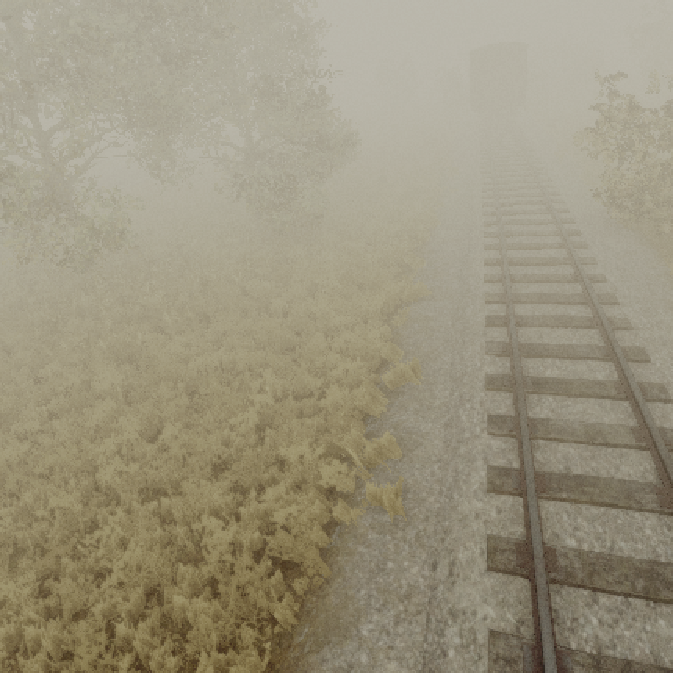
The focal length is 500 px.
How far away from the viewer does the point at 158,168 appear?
16.0 metres

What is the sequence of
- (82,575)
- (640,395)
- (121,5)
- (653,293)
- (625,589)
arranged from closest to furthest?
(625,589) → (82,575) → (640,395) → (653,293) → (121,5)

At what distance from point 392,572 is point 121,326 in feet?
30.5

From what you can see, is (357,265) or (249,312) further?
(357,265)

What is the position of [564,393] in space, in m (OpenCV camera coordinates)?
(3.39, 0.80, 7.78)

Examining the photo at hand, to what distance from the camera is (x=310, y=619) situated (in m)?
5.73

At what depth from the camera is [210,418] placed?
351 inches

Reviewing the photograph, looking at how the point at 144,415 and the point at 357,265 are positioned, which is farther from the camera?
the point at 357,265

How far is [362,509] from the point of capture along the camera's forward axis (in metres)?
6.46

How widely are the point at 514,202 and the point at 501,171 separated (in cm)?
499

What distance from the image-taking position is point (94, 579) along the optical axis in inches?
264

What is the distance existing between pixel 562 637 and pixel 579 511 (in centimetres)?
153

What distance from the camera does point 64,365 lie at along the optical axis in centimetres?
1122

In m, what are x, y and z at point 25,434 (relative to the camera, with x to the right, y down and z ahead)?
(-5.71, 1.74, 9.23)

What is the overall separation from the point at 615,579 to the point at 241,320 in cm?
841

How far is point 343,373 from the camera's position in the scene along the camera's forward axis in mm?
9918

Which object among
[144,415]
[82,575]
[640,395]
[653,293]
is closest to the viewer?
[82,575]

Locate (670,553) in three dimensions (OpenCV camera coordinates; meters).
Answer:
(3.38, 2.15, 5.51)

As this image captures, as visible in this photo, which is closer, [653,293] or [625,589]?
[625,589]

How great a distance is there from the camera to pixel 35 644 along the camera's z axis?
592 centimetres

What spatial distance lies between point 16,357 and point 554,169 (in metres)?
20.2

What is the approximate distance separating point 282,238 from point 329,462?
9.91 meters
